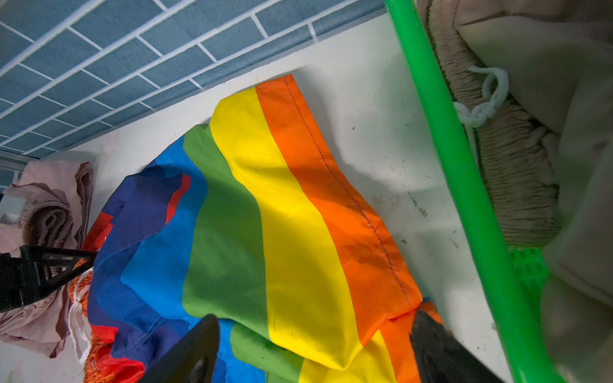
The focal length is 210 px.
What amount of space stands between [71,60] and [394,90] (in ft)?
1.474

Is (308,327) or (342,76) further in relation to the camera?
(342,76)

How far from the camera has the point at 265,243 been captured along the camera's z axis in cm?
21.2

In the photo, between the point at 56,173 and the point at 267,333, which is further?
the point at 56,173

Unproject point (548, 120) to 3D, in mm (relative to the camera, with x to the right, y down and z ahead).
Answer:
(171, -52, 155)

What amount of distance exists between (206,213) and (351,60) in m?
0.248

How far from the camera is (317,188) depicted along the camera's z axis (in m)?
0.212

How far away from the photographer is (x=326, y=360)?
15.5cm

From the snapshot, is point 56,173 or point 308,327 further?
point 56,173

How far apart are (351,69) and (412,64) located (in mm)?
148

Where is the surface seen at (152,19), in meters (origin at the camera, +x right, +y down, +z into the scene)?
(-0.200, -0.211, 0.273)

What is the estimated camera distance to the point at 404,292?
0.545 ft

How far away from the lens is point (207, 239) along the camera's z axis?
221 millimetres

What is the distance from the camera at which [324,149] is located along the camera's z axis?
0.771ft

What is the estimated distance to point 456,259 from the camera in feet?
0.629

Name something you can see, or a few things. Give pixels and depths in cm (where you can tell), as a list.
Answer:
- green mesh basket (464, 182)
- beige shorts (530, 99): 16.0 cm

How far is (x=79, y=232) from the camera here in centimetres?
38.3

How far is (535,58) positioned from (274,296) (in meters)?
0.255
